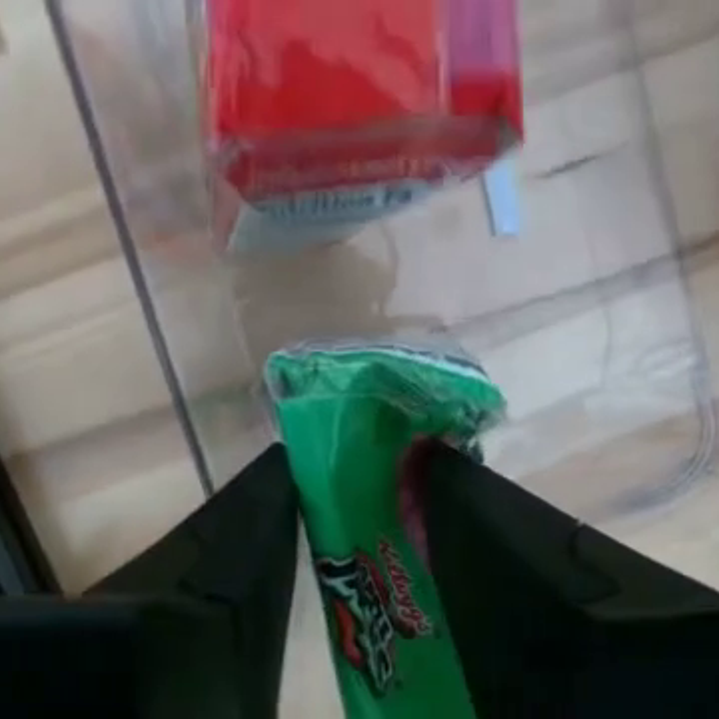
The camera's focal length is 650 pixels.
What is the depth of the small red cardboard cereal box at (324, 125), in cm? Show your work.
True size ~ 3.9 cm
Edge pixels: (204, 125), (522, 125)
Apparent size = 522 - 204 = 318 px
Depth = focal length * true size / apparent size = 650 * 3.9 / 318 = 8.0 cm
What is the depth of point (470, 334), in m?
0.21
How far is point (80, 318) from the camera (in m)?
0.20
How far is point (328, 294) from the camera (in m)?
0.21
